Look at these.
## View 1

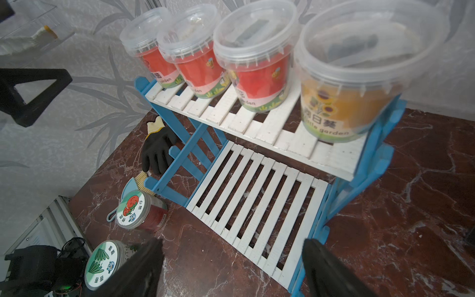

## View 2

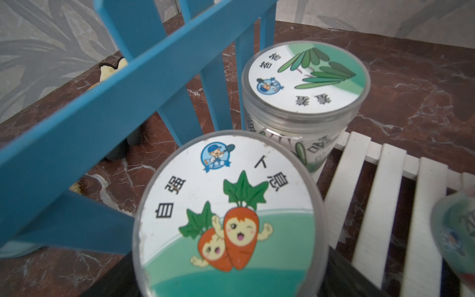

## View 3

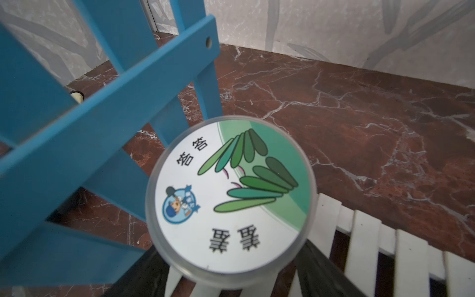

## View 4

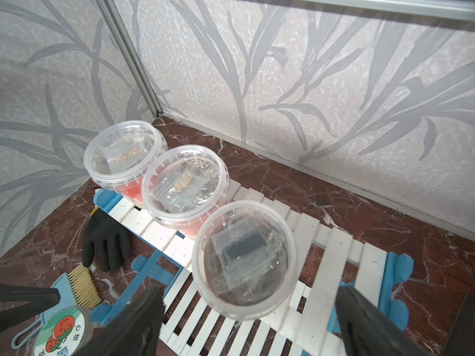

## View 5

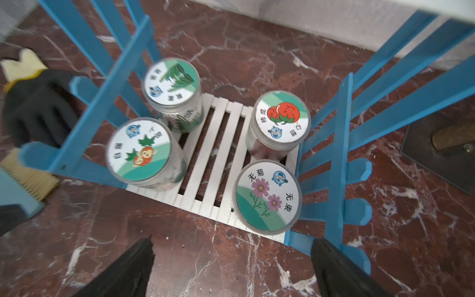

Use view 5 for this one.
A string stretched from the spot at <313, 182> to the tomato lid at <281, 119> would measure 9.5 centimeters.
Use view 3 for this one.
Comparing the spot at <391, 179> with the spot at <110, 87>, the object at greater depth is the spot at <391, 179>.
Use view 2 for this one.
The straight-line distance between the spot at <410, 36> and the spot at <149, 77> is 48.4 centimeters.
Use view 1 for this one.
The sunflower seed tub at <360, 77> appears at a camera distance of 8.1 centimeters.
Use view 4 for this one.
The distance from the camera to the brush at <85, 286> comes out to 45.8 centimeters.
